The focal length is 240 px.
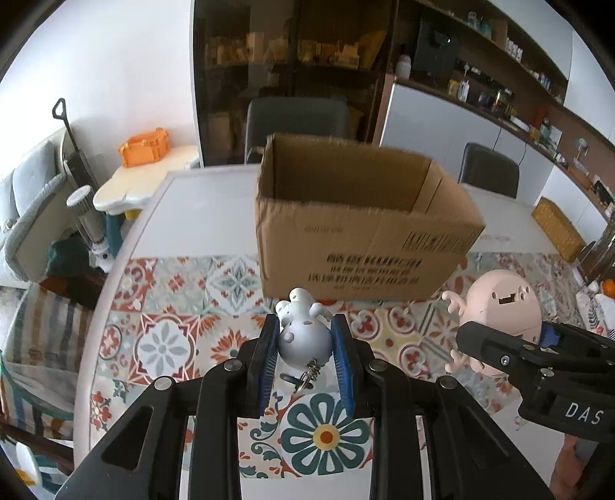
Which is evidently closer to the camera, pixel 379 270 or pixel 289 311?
pixel 289 311

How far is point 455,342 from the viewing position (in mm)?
262

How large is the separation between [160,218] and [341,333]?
1.380 ft

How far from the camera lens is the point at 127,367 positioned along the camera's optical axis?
204mm

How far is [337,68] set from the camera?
2.657ft

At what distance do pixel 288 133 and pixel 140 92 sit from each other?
110.5 cm

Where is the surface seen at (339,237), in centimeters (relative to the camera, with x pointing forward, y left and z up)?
(20.5, -3.0, 2.1)

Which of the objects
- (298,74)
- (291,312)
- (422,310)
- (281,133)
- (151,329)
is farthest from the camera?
(298,74)

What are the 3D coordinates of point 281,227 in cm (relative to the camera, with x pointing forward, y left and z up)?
(19.5, 2.0, 2.8)

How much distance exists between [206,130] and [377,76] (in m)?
0.842

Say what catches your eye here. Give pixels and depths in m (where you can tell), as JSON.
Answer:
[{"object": "small white spotted figurine", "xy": [304, 333], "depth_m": 0.104}, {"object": "white table", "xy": [215, 200], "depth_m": 0.424}, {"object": "key", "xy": [304, 379]}, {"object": "orange bin", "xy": [144, 148], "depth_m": 0.978}, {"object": "open cardboard box", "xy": [361, 246], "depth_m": 0.214}]

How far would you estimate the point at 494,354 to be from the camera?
3.25 inches

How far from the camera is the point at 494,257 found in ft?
1.265

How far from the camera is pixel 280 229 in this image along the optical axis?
19.6 centimetres

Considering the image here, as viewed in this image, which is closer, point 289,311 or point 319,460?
point 289,311

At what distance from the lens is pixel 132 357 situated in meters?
0.214

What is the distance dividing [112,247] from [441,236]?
1484 millimetres

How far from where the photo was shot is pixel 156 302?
0.887ft
